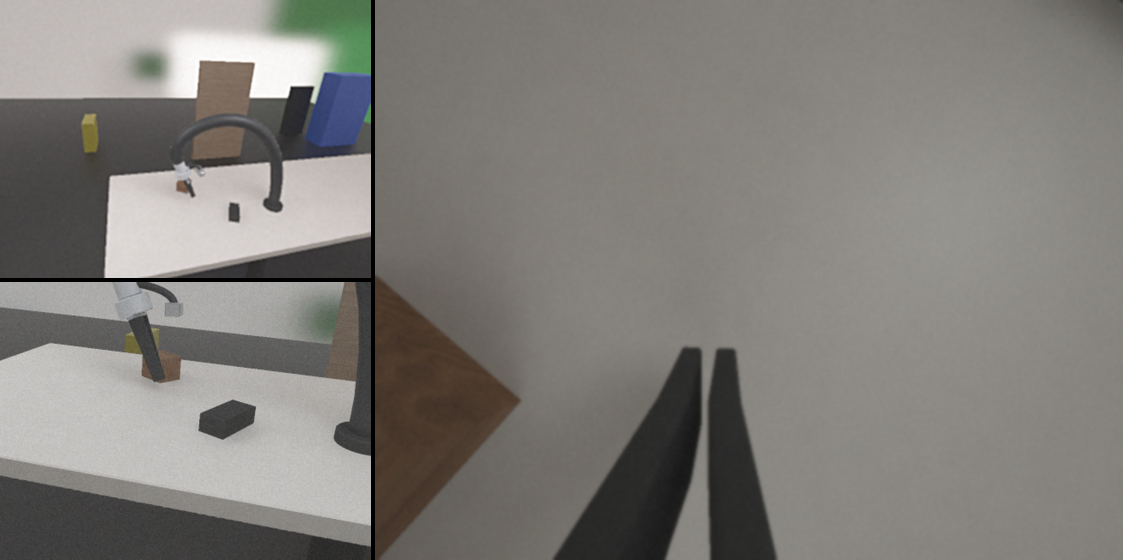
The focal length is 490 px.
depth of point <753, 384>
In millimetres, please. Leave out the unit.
142
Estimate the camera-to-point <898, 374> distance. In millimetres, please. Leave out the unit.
145
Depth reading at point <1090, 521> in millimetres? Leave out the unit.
147
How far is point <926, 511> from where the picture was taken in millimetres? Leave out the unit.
144
